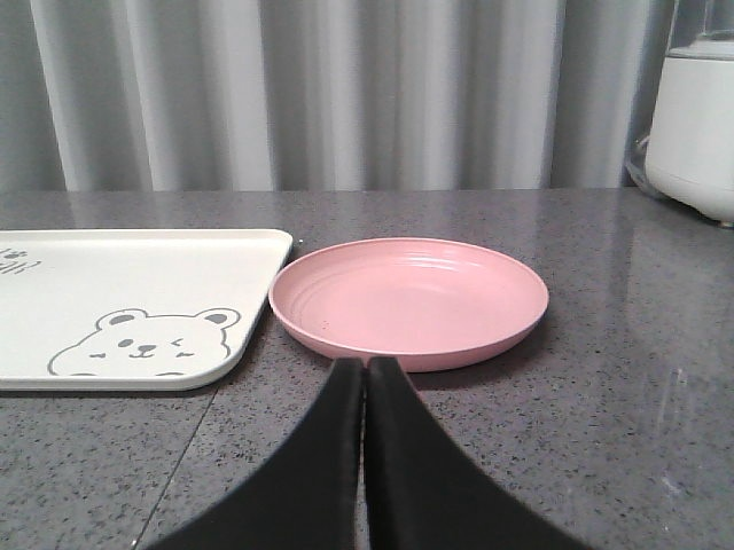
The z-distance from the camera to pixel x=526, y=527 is 0.063m.
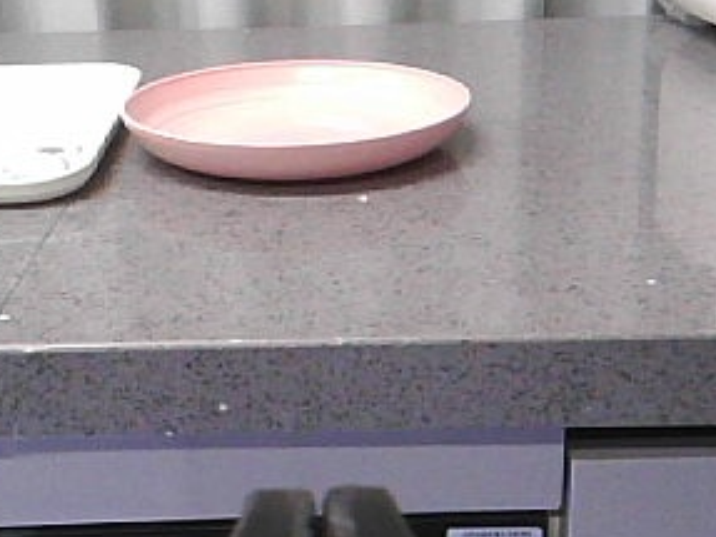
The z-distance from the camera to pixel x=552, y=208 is 0.594m.
